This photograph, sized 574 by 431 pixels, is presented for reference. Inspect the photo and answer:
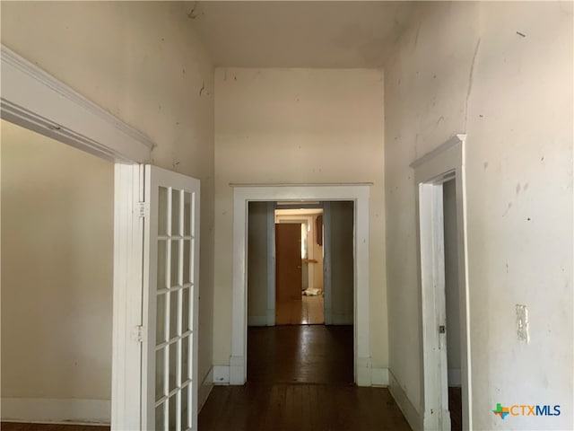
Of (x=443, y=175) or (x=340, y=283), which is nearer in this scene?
(x=443, y=175)

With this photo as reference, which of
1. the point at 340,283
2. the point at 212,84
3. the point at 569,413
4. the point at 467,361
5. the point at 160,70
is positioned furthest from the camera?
the point at 340,283

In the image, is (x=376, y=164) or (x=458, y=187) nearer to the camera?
(x=458, y=187)

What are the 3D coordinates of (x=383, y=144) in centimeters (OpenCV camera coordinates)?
(103, -76, 352)

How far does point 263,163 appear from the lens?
140 inches

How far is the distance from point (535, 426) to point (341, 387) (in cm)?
228

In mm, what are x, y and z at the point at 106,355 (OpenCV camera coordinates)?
(-1529, 1180, 2793)

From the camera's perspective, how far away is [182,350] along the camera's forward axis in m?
2.33

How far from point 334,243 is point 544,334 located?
15.5 ft

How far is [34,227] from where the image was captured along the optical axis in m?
2.87

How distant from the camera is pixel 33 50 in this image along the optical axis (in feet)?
3.83

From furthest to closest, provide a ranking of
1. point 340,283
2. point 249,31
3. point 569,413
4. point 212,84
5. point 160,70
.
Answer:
point 340,283, point 212,84, point 249,31, point 160,70, point 569,413

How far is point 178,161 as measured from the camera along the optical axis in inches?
101

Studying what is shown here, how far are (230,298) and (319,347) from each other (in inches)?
71.1

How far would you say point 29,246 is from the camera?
9.41 ft

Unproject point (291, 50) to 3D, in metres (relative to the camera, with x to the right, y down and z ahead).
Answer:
(0.05, -1.59, 3.19)

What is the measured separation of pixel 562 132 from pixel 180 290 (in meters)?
2.23

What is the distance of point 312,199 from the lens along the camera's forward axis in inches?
138

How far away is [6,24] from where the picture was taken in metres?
1.05

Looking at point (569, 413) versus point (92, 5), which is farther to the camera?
point (92, 5)

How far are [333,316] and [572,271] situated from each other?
16.4ft

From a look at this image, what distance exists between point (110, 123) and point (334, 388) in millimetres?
3087

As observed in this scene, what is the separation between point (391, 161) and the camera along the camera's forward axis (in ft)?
10.6
